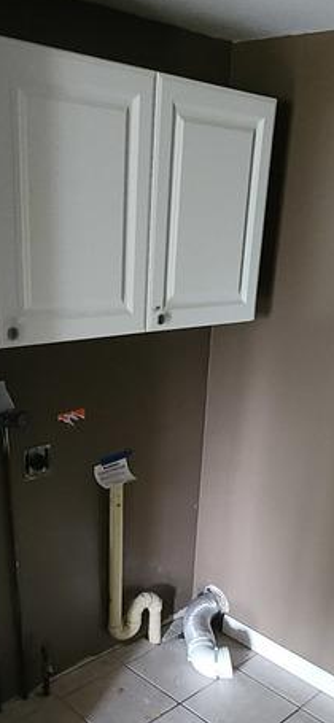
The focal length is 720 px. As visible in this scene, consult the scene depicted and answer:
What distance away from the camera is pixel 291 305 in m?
2.38

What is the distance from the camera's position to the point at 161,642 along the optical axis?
8.67 ft

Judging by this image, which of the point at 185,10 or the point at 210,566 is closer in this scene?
the point at 185,10

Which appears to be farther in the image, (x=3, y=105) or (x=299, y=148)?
(x=299, y=148)

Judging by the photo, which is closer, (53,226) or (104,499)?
(53,226)

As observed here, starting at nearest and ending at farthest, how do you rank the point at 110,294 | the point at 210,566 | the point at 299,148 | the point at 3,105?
the point at 3,105
the point at 110,294
the point at 299,148
the point at 210,566

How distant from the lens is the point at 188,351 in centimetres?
254

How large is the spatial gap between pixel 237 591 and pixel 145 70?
1779 mm

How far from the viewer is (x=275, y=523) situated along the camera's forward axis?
2.49m

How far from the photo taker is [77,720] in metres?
2.18

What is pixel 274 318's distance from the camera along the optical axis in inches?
95.7

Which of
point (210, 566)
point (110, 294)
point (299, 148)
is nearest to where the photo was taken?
point (110, 294)

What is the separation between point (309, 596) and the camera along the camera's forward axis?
242cm

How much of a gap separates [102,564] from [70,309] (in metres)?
1.01

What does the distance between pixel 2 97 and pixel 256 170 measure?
2.80 feet

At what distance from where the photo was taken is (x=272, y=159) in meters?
2.38

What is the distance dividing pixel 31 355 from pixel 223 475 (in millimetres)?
961

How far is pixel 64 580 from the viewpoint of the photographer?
91.3 inches

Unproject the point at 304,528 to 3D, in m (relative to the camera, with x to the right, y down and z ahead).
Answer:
(0.47, 0.58, 2.40)

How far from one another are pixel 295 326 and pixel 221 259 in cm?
35

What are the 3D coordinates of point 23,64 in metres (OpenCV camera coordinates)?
(-0.30, -0.60, 1.64)

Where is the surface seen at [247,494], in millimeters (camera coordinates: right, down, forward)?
(292, 497, 2584)

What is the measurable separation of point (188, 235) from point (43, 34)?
596 millimetres
